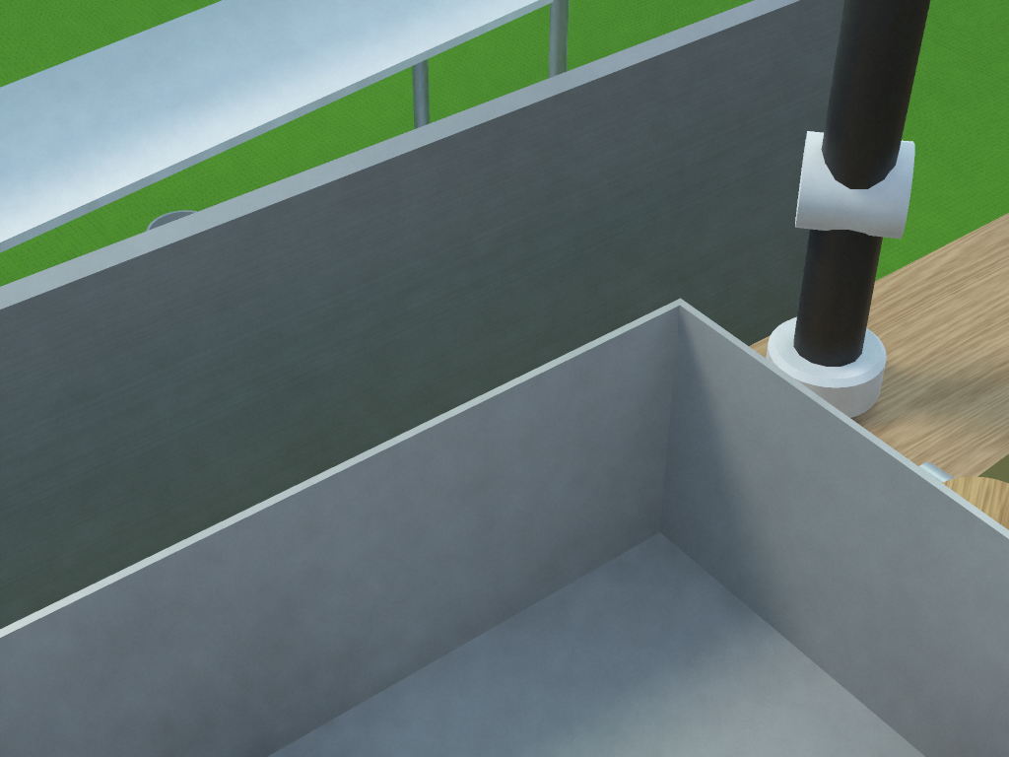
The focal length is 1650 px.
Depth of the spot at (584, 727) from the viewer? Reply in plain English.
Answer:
0.861 m, roughly.
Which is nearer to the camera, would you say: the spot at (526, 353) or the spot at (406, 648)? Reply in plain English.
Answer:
The nearer one is the spot at (406, 648).
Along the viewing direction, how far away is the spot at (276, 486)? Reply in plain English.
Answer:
Maybe 1.126 m.
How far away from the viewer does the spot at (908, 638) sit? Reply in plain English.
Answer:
That's 0.820 m.
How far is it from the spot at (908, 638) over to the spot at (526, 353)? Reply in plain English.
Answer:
Estimated: 0.464 m.
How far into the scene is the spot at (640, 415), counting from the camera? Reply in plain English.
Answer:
0.897 m.
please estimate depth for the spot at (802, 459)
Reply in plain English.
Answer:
Its depth is about 0.833 m.
